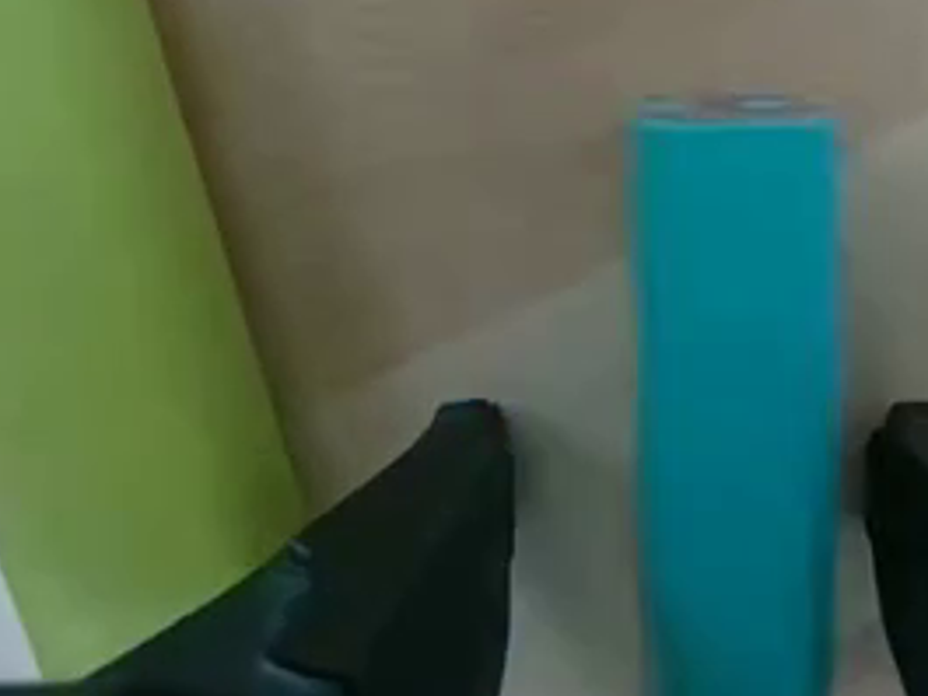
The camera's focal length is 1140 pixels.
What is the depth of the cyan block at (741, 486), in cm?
9.0
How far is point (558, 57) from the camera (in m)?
0.096
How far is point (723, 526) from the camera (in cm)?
8.8
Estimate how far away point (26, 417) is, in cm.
8.8
